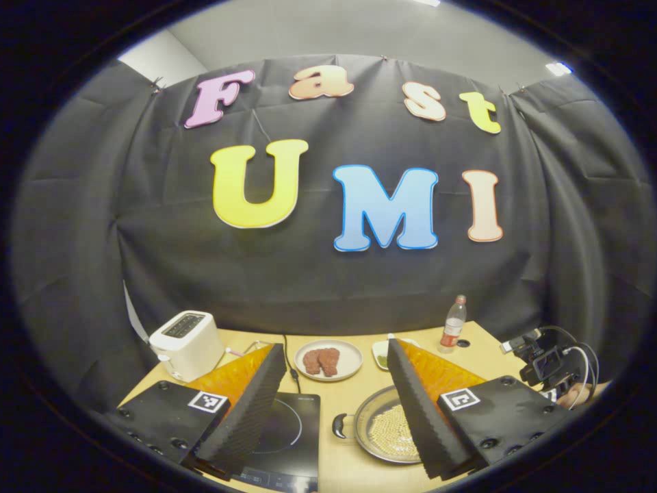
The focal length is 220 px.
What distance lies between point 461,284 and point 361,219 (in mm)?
497

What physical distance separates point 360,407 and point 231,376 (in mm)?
387

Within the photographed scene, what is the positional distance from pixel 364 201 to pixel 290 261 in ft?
1.11

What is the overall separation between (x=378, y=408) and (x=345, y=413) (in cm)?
9.3

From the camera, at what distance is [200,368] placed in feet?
1.45

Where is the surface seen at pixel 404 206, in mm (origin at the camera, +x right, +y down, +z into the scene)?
(262, -157, 710)

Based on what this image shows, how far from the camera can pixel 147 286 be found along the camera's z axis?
0.72 m

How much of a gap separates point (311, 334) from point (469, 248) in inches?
28.25

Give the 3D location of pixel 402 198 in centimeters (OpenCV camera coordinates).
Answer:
(25.3, -18.6, 70.8)

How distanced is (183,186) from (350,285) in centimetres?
76.3

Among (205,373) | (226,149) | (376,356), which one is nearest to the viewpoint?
(205,373)

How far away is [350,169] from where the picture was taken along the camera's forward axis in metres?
0.70

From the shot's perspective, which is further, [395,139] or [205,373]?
[395,139]

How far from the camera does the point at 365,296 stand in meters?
0.74

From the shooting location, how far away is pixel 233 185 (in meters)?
0.69

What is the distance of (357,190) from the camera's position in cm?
70.5

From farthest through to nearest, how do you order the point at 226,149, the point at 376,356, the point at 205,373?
1. the point at 226,149
2. the point at 376,356
3. the point at 205,373

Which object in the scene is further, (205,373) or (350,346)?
(350,346)

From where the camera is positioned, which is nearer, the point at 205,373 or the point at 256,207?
the point at 205,373

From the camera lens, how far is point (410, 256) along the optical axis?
0.72m

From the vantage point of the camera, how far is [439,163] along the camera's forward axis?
70.1cm

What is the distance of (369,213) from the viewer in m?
0.71

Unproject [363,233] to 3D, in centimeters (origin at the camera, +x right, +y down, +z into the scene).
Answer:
(11.5, -5.0, 72.0)
